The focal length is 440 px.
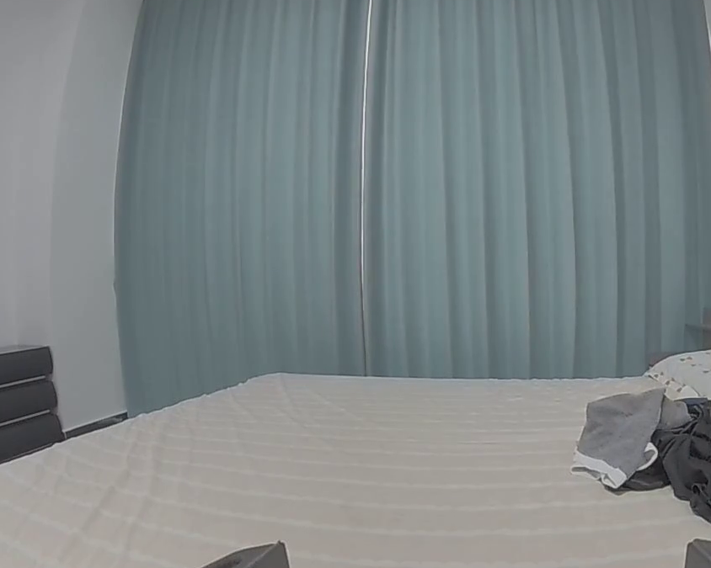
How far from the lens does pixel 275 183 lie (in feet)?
7.61

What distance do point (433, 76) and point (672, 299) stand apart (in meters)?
1.56

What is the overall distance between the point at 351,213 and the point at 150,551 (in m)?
1.79

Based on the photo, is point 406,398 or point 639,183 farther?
point 639,183

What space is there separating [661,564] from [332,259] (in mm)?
1936

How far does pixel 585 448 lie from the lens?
696mm

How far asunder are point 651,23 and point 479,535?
7.719 ft

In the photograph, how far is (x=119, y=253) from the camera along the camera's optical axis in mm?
2710

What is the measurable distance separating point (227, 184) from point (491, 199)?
140.5cm

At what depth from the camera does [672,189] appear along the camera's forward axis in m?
1.63

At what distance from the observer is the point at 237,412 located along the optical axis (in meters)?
1.29

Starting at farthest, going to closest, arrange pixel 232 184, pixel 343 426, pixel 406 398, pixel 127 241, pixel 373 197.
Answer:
pixel 127 241
pixel 232 184
pixel 373 197
pixel 406 398
pixel 343 426

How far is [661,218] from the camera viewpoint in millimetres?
1653

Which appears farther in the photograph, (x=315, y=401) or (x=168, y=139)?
(x=168, y=139)

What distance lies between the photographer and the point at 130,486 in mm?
757

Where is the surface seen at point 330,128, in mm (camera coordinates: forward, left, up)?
(2216, 145, 781)

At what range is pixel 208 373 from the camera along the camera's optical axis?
246.6 cm

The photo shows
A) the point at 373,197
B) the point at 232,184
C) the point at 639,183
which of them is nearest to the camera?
the point at 639,183

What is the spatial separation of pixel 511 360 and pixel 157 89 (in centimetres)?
262.4

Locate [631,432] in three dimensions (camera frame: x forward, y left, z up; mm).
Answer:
(629, -472, -257)

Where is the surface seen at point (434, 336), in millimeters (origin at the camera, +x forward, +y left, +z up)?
(2014, -362, -242)

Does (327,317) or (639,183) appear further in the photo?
(327,317)

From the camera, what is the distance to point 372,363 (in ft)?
6.95
